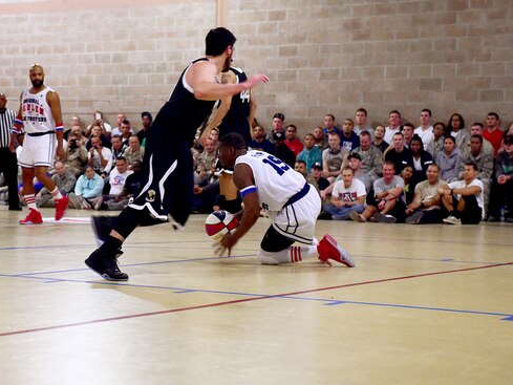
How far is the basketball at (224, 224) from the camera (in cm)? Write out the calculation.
Endpoints: (204, 224), (238, 224)
Actual span ≈ 29.2 cm
Span in the image = 238 - 204 = 34 px
Focal length ≈ 960 px
Depth = focal length · actual span / span in the image = 960 · 29.2 / 34 = 824.5 cm
